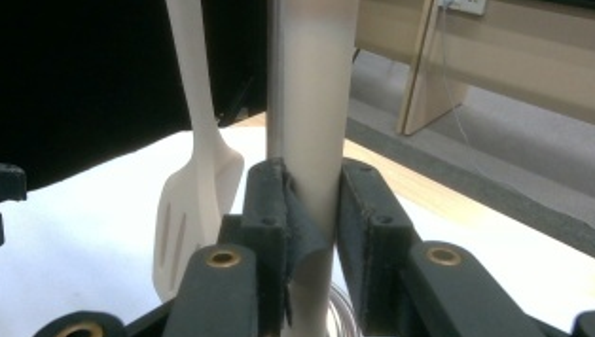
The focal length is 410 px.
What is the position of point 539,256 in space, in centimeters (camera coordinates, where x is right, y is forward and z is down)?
(25.5, 45.2, 9.3)

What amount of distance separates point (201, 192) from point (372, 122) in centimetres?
167.5

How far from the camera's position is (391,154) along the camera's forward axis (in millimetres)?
1604

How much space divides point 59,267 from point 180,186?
0.245 m

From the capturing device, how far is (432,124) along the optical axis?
71.32 inches

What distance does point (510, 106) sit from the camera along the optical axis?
1933mm

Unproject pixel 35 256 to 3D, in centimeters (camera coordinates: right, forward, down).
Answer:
(-25.6, 38.5, 8.6)

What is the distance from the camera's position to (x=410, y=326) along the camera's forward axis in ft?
0.235

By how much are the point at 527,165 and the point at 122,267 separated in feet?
5.136

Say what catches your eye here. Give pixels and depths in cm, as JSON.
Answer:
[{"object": "slotted turner", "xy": [194, 201], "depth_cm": 20.5}]

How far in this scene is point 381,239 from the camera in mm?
75

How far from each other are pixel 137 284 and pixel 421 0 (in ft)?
4.647

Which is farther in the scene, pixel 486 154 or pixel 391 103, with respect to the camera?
pixel 391 103

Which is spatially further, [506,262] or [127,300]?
[506,262]

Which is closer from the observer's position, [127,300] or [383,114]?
[127,300]

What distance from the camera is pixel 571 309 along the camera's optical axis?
0.383 meters

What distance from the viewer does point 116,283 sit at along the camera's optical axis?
37.0 centimetres

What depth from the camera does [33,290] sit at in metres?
0.355
